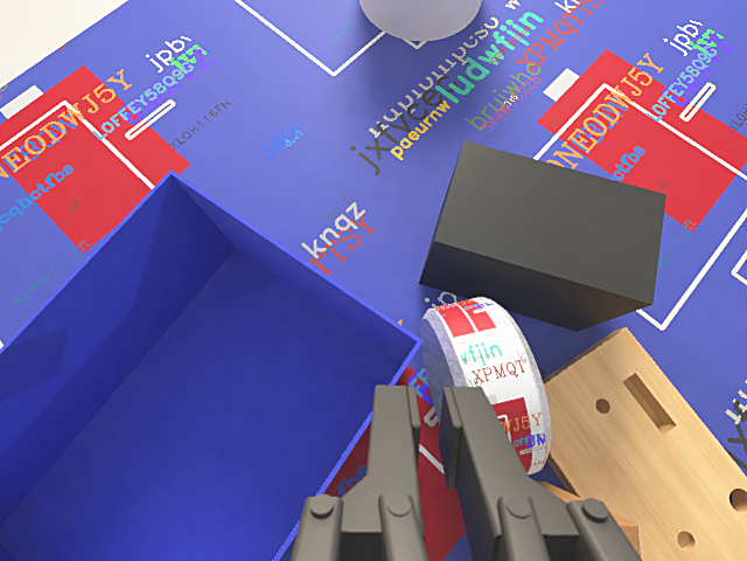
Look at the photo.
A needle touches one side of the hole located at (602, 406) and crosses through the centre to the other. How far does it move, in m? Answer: 0.008
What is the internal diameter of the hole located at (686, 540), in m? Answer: 0.009
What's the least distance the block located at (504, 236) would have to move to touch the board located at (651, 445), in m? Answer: 0.012
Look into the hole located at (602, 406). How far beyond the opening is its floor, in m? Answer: 0.010
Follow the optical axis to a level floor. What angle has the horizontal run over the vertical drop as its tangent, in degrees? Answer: 17
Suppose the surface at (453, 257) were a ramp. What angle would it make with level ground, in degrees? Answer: 90
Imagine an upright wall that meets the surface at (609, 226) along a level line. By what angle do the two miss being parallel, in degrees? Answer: 90
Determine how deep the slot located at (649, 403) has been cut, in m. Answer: 0.011
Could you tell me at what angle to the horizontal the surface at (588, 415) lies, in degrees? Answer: 0
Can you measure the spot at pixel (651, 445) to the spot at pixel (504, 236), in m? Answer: 0.144
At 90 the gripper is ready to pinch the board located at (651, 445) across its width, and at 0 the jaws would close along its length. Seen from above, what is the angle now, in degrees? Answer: 58
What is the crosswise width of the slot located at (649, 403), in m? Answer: 0.010
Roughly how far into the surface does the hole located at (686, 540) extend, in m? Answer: 0.004
